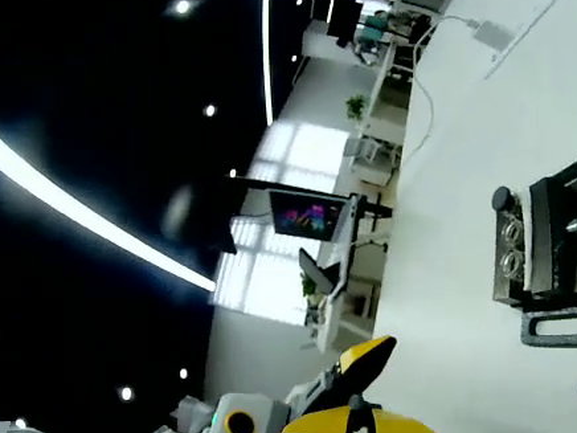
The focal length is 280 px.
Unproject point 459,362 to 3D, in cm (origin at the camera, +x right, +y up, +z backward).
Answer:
(18.2, -15.4, -23.1)

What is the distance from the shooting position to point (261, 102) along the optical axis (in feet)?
14.420

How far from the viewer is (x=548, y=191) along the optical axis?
0.120 metres

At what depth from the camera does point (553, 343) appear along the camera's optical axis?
11.3 cm

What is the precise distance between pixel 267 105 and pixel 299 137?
0.828 m

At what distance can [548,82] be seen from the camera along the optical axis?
0.173m

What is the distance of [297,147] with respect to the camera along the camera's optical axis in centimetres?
484.3

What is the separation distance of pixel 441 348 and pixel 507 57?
0.427 metres

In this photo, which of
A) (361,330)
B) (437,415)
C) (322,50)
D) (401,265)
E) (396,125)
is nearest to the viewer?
(437,415)

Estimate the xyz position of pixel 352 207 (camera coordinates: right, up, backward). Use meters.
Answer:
(0.181, 0.028, -0.787)

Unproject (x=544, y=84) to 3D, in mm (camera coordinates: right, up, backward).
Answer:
(248, 165, -180)

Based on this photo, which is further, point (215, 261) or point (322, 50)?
point (322, 50)

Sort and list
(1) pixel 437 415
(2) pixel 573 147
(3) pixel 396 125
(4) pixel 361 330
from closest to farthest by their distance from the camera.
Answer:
(2) pixel 573 147 → (1) pixel 437 415 → (4) pixel 361 330 → (3) pixel 396 125

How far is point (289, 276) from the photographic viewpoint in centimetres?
440.9

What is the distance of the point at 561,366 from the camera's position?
9.7cm

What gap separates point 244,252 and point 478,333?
4465 millimetres

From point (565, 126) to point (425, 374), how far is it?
0.349 metres

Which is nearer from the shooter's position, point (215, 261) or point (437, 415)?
point (437, 415)

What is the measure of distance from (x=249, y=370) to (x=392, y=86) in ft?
15.774

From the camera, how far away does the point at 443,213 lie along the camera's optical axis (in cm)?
39.4

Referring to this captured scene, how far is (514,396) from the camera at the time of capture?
0.429 feet

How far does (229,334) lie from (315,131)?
370.4 centimetres

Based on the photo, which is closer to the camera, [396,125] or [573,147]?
[573,147]
